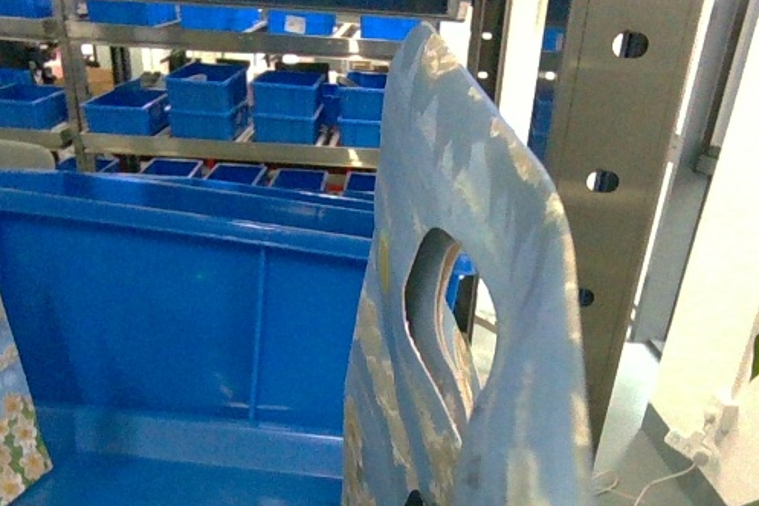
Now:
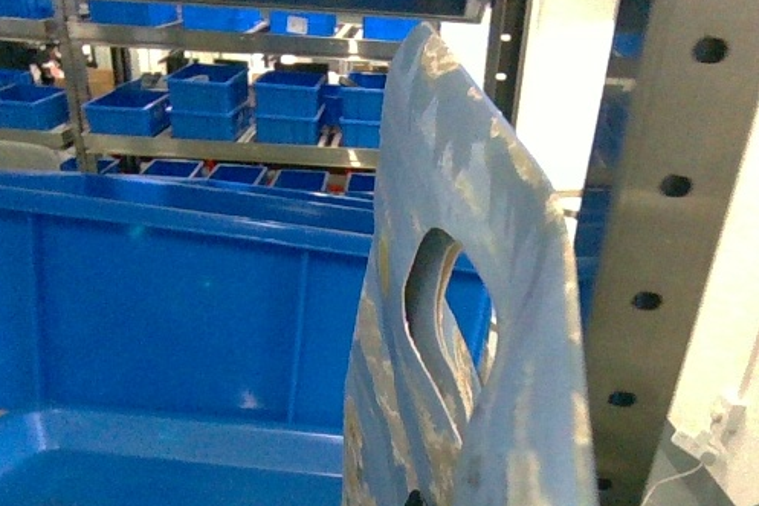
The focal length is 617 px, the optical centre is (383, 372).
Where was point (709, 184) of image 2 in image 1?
[636, 179]
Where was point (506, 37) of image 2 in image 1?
[487, 35]
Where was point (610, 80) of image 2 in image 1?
[540, 75]
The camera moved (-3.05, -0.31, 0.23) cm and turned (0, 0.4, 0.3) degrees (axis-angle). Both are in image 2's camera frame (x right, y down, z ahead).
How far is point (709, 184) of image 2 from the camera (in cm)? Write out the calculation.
Match in image 1: (636, 179)
Lens distortion: small
With the camera's turn undone = (636, 179) rotated by (0, -0.4, -0.3) degrees = (630, 178)
Disparity in x = 630 - 709 = -79 px
Pixels from centre = 630 - 383 = 247 px
Depth = (focal length * move right - pixels from centre * move ahead) / disparity = (617 * (-3.05) - 247 * 0.23) / (-79) = (-1881.85 - 56.81) / (-79) = -1938.66 / (-79) = 24.5 cm
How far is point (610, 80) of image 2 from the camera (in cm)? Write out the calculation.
Match in image 1: (540, 75)
Lens distortion: small
With the camera's turn undone = (540, 75) rotated by (0, -0.4, -0.3) degrees = (534, 75)
Disparity in x = 534 - 610 = -76 px
Pixels from centre = 534 - 383 = 151 px
Depth = (focal length * move right - pixels from centre * move ahead) / disparity = (617 * (-3.05) - 151 * 0.23) / (-76) = (-1881.85 - 34.73) / (-76) = -1916.58 / (-76) = 25.2 cm
